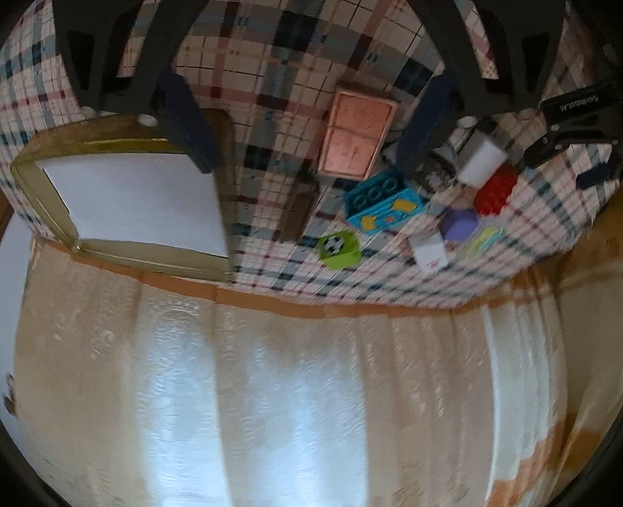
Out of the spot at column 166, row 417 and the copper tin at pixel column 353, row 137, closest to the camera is the copper tin at pixel column 353, row 137.
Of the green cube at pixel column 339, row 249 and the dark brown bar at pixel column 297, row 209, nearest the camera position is the dark brown bar.
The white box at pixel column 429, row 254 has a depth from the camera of 27.2 cm.
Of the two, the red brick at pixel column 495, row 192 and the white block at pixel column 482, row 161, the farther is the red brick.
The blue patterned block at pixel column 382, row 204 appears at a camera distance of 19.2 cm.
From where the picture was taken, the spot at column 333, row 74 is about 12.9 cm away.
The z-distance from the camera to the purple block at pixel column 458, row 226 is 23.7 cm.
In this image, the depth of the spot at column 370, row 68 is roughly 12.3 cm.
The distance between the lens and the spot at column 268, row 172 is 20.5 cm.
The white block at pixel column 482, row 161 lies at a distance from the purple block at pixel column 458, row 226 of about 10.0 cm.
